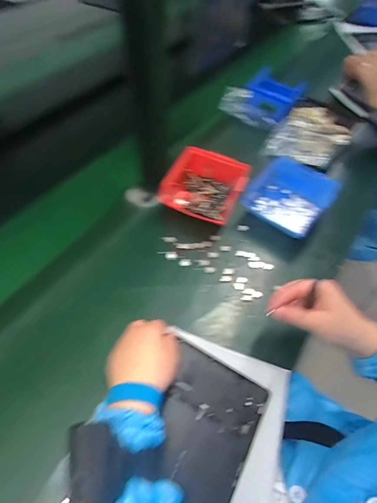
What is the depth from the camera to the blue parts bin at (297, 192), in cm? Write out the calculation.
Edge pixels: (258, 175), (323, 212)
True span across the line of sight ≈ 14.1 cm
Span in the image = √((323 − 258)² + (212 − 175)²) = 75 px
Focal length ≈ 310 px
Distance = focal length × true span / span in the image = 310 × 14.1 / 75 = 58.3 cm
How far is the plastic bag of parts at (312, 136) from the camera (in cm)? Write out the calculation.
Edge pixels: (322, 105), (275, 156)
True span across the line of sight ≈ 15.6 cm
Span in the image = √((322 − 275)² + (156 − 105)²) = 69 px
Distance = focal length × true span / span in the image = 310 × 15.6 / 69 = 70.1 cm
